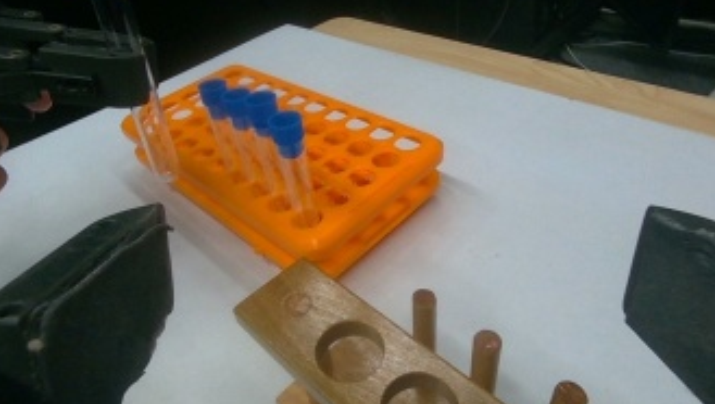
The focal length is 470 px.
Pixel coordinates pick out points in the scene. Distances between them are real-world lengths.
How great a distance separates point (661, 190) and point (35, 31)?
1.216 feet

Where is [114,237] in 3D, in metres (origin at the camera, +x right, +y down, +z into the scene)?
(-0.037, 0.005, 0.071)

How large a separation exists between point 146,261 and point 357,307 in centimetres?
10.2

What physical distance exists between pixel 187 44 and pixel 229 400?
112.4 centimetres

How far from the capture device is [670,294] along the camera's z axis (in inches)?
3.01

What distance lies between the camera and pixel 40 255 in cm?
34.0

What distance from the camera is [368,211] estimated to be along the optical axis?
0.888 feet

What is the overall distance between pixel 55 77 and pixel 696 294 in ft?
0.721

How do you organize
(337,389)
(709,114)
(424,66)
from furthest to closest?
1. (424,66)
2. (709,114)
3. (337,389)

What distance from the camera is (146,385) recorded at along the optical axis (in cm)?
25.0

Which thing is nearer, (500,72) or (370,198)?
(370,198)

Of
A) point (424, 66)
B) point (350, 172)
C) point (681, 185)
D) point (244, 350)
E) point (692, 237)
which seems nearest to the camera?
point (692, 237)

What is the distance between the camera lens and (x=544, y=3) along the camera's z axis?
163.7 centimetres

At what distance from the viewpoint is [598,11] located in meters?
1.982

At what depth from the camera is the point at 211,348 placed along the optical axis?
0.866 feet

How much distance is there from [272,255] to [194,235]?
0.276 feet

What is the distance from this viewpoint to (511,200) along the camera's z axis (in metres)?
0.326

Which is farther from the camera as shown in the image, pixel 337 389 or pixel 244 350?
pixel 244 350

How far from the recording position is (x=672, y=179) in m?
0.323

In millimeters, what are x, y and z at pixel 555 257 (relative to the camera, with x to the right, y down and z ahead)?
(118, 33, 285)

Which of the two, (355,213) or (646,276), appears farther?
(355,213)

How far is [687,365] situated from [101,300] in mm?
89

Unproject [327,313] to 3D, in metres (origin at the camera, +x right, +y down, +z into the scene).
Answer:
(-0.011, 0.040, 0.168)
